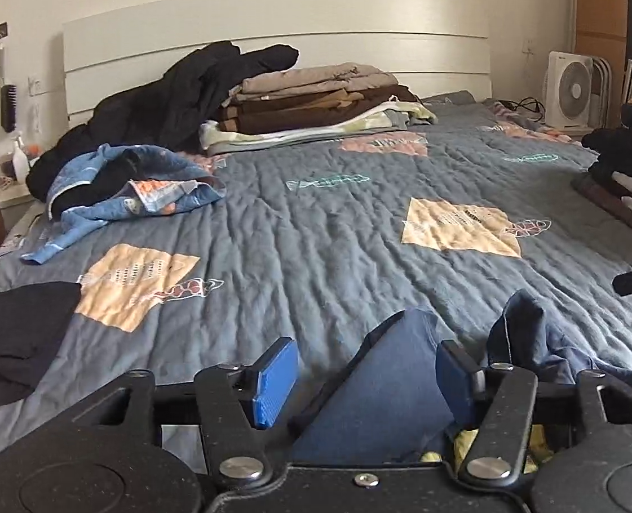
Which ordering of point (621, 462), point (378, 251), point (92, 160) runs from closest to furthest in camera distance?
point (621, 462)
point (378, 251)
point (92, 160)

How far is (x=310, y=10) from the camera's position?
134.6cm

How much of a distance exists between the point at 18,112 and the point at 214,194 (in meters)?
1.267

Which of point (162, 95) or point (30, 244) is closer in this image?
point (30, 244)

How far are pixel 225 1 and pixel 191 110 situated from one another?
56.9 centimetres

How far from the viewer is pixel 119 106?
1101 mm

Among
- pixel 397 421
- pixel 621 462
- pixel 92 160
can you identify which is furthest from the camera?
pixel 92 160

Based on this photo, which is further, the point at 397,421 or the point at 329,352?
the point at 329,352

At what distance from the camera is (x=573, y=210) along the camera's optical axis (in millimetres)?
697

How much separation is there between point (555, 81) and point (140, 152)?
1.556m

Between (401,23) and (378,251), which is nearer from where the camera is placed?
(378,251)

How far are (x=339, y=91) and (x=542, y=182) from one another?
0.639 m

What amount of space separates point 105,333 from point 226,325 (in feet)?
0.535

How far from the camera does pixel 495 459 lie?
59mm

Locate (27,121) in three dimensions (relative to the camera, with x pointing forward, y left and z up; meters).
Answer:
(1.359, 1.206, 0.529)

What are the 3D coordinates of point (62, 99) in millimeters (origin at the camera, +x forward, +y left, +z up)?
(1356, 1023, 600)

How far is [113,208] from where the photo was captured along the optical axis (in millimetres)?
749

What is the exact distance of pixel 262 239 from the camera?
675mm

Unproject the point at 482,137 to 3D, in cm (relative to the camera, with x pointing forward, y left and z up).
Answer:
(114.9, -49.1, 35.6)

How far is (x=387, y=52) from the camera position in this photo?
1464mm

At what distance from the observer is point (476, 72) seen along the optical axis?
1.568 meters

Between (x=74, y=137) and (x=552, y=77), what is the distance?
1.762 metres

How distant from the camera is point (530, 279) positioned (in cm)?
52.4
